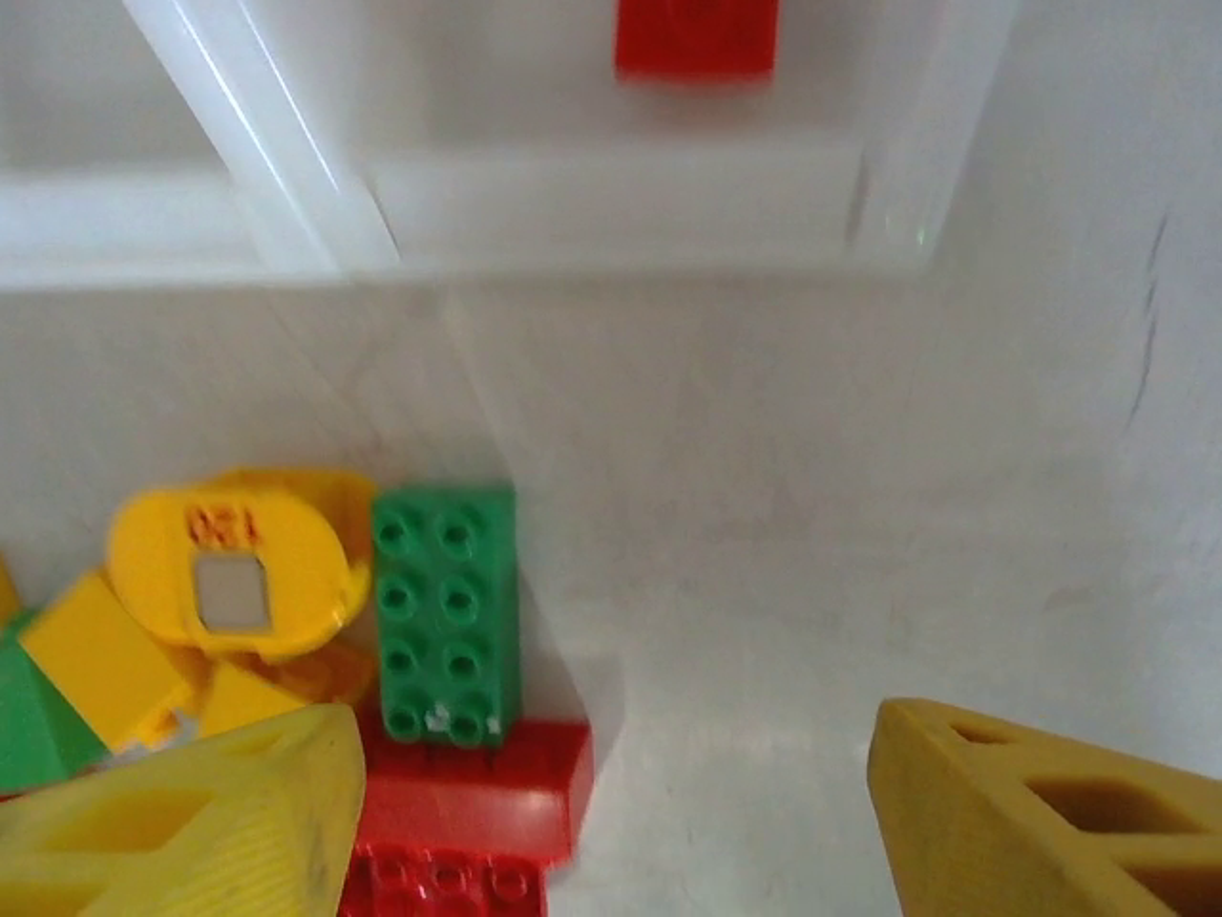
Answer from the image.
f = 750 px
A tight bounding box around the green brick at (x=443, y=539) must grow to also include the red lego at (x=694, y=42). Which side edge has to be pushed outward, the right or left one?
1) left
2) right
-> 2
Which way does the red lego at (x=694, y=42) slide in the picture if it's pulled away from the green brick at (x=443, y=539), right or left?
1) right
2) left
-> 1
